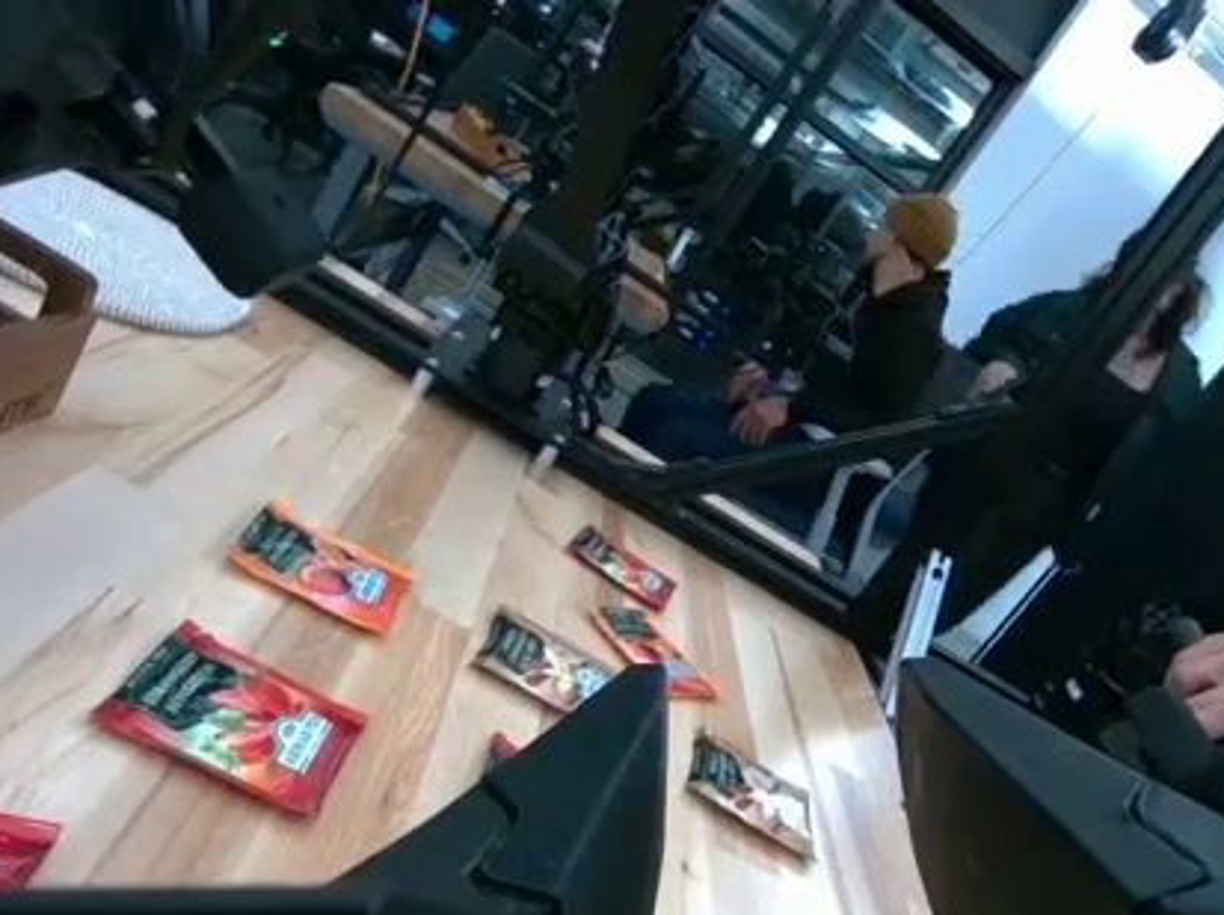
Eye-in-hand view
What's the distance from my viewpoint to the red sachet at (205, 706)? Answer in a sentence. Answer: Measured from the camera, the red sachet at (205, 706) is 0.325 meters away.
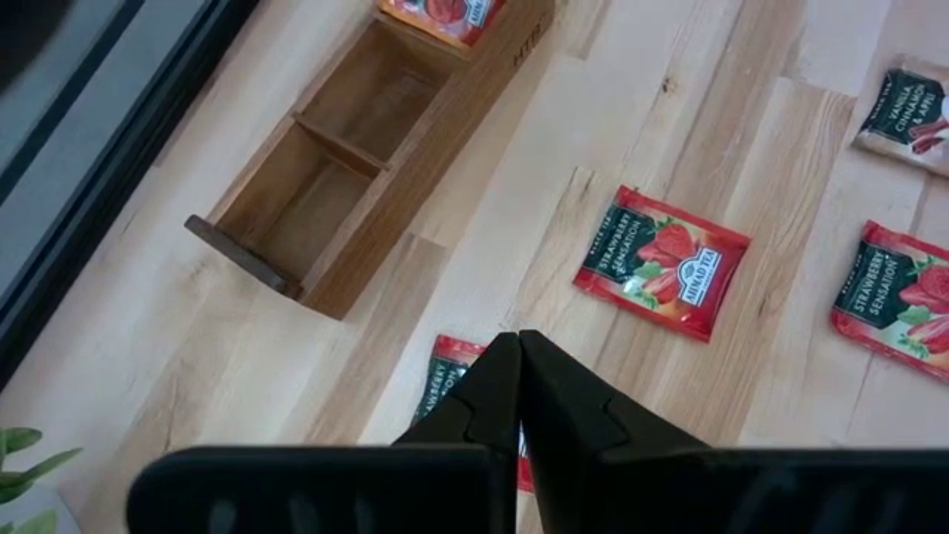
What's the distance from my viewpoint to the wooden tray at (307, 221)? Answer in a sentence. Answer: Measured from the camera, the wooden tray at (307, 221) is 0.297 meters away.
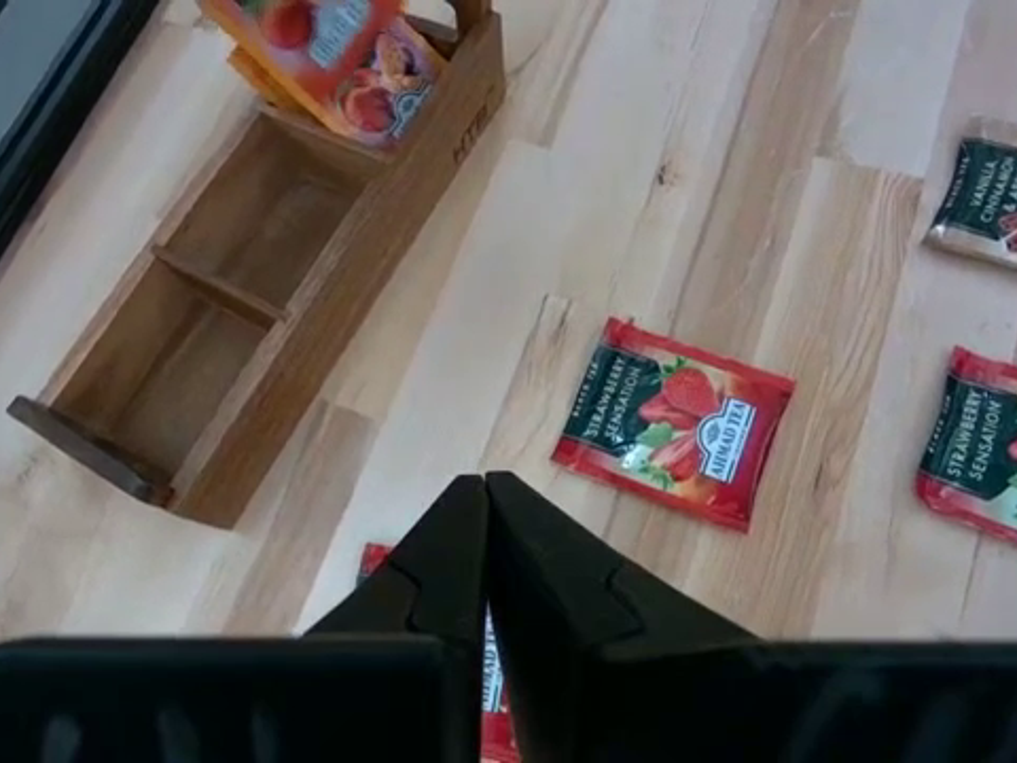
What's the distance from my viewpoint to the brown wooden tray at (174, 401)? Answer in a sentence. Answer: Measured from the camera, the brown wooden tray at (174, 401) is 0.305 meters away.
